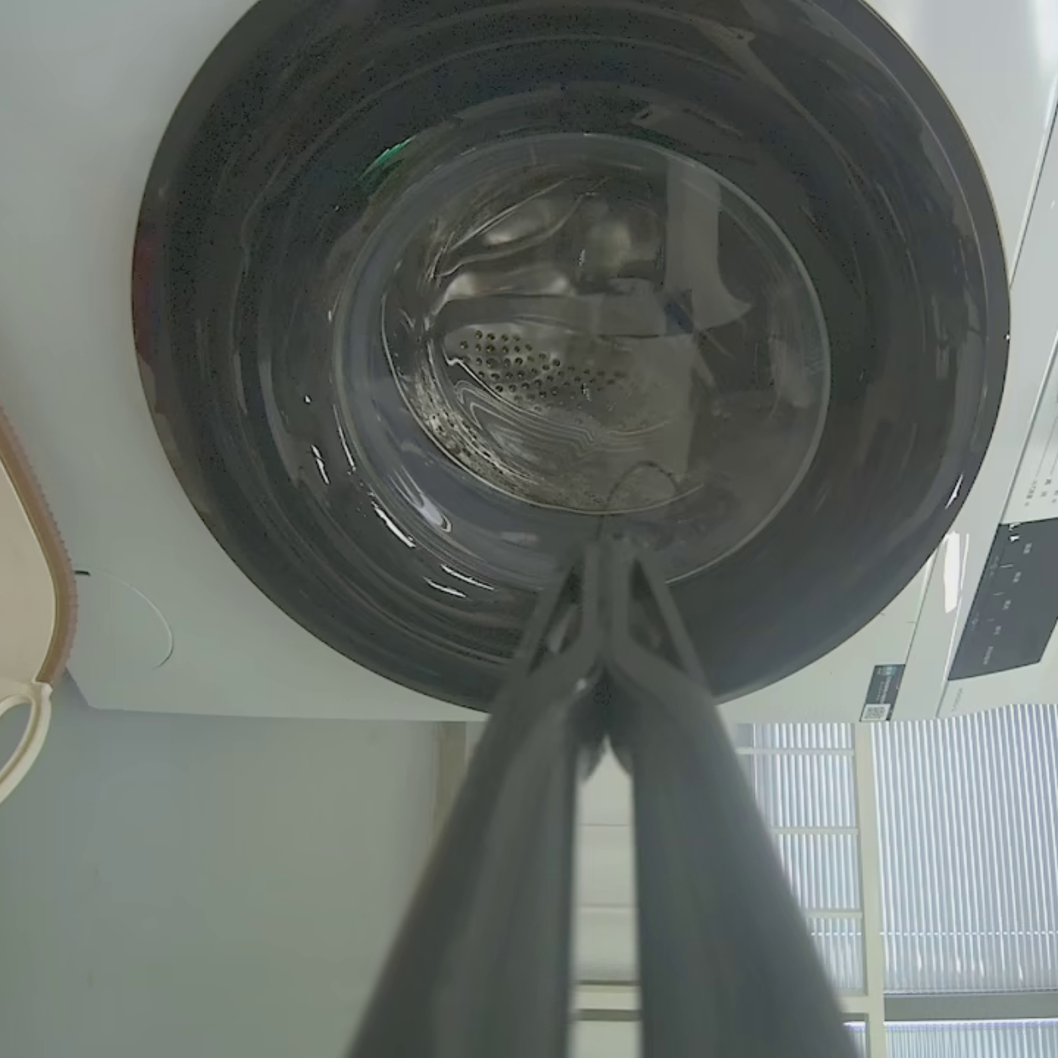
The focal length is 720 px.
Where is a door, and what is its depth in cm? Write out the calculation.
Location: (259, 296)
Opposite edges: (137, 354), (1004, 354)
Apparent span = 1004 - 137 = 867 px
Actual span ~ 49.1 cm
Distance = focal length * actual span / apparent span = 720 * 49.1 / 867 = 40.8 cm
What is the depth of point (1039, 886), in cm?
184.6
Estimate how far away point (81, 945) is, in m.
0.655
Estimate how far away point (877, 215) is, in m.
0.373
